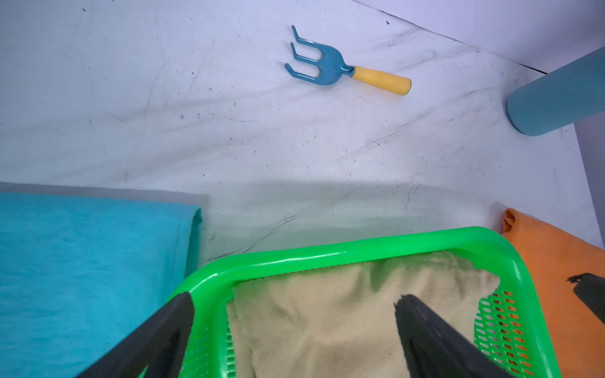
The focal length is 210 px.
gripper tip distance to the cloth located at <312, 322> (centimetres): 12.7
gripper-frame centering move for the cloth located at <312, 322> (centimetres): right by 1.2, down by 11.0
